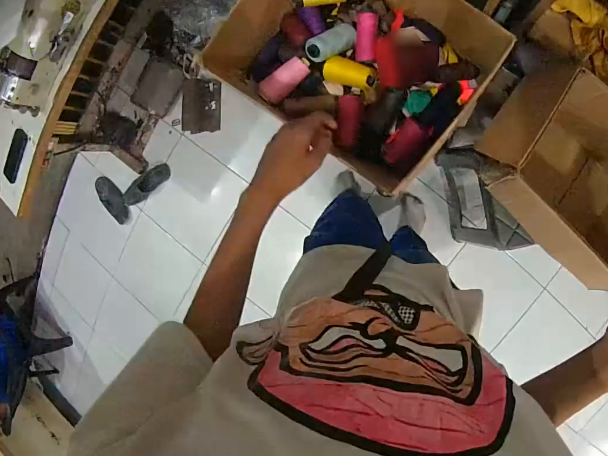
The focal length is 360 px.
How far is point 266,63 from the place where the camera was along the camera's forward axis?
27.28 inches

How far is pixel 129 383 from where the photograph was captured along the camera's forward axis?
0.768ft

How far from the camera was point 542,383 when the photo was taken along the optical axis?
28.3 cm

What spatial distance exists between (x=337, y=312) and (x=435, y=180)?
1097 millimetres

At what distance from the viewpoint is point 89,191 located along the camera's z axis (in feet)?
5.331

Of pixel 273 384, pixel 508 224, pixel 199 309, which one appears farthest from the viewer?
pixel 508 224

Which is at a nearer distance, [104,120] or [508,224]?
[508,224]

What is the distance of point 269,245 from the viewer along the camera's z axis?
1.447 meters

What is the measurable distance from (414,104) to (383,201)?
1.782 feet

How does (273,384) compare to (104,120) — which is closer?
(273,384)

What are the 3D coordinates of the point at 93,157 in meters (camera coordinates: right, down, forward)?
(-1.072, -0.376, 1.592)

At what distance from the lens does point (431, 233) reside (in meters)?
1.257

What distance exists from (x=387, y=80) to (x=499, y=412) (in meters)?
0.628

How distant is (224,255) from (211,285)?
0.038 m

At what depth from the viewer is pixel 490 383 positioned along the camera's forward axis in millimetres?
246

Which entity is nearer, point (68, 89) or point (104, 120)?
point (68, 89)

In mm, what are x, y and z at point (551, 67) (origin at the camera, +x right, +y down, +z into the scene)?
(538, -375, 605)

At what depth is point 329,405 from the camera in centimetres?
19.9

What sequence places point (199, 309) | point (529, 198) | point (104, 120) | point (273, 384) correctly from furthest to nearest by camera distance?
1. point (104, 120)
2. point (529, 198)
3. point (199, 309)
4. point (273, 384)

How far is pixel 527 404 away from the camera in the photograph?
225 millimetres

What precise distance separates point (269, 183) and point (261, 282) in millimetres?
1080

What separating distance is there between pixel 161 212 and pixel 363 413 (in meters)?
1.531

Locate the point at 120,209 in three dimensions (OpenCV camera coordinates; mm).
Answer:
(-898, -102, 1608)
